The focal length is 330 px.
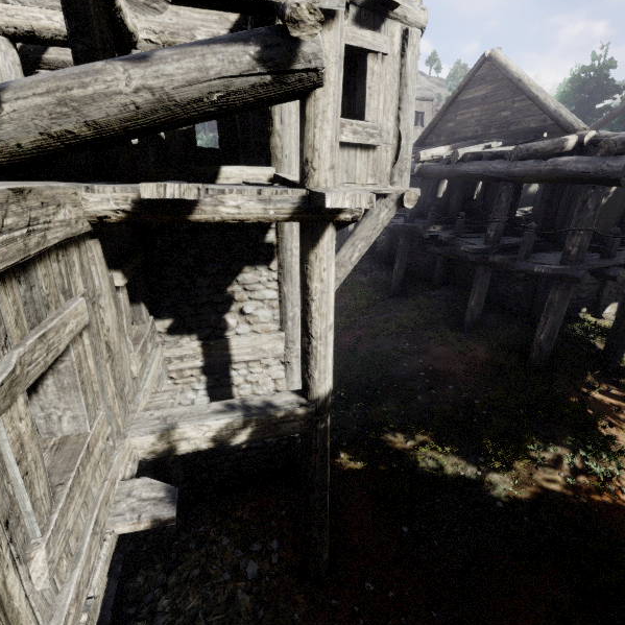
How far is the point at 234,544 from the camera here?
6.50 meters

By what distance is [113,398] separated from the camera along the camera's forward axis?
3.59 metres

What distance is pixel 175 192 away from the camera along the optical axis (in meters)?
2.78

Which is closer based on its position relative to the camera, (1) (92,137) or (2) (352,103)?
(1) (92,137)

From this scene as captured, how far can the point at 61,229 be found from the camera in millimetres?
2490

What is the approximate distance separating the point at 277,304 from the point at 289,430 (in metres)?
2.52

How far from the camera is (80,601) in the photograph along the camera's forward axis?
7.95 ft

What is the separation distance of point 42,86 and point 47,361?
2.14 m

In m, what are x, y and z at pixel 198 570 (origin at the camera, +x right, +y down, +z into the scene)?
(-2.11, 4.78, 6.18)

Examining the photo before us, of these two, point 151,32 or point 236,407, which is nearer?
point 236,407

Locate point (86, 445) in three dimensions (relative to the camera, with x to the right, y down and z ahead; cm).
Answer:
(-189, 111, 277)

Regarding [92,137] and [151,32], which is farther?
[151,32]

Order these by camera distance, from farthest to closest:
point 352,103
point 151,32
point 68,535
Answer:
point 352,103 > point 151,32 > point 68,535

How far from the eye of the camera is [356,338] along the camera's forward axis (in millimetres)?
11692

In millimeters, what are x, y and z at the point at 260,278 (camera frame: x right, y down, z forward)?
(-945, -619, 5999)

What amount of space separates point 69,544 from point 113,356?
1.68m

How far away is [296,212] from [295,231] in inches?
92.5

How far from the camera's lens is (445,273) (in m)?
14.7

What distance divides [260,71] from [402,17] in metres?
3.84

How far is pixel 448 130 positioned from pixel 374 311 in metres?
8.98

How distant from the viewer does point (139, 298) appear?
4918 millimetres

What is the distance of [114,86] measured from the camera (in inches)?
104

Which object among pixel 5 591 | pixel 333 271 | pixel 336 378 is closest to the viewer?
pixel 5 591
